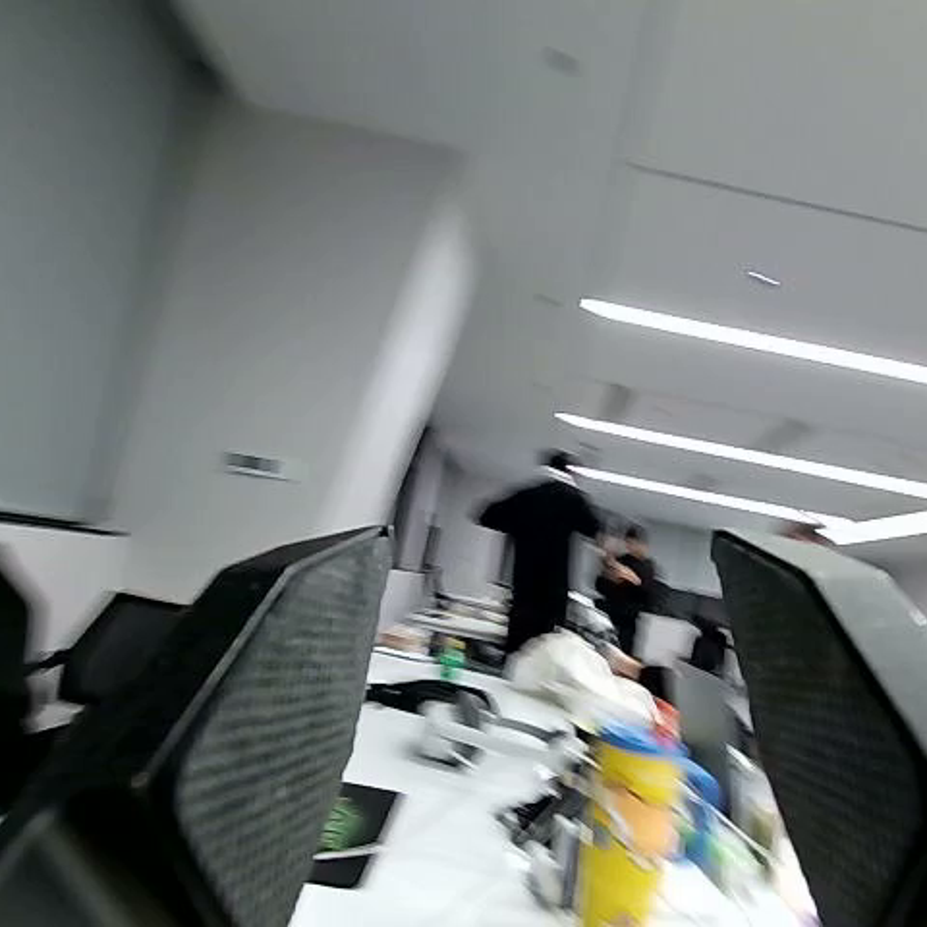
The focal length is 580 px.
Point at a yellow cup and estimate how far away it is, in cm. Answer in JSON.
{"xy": [638, 771], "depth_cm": 55.8}
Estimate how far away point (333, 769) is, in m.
0.080
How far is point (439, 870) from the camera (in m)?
0.664
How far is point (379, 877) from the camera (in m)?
0.624
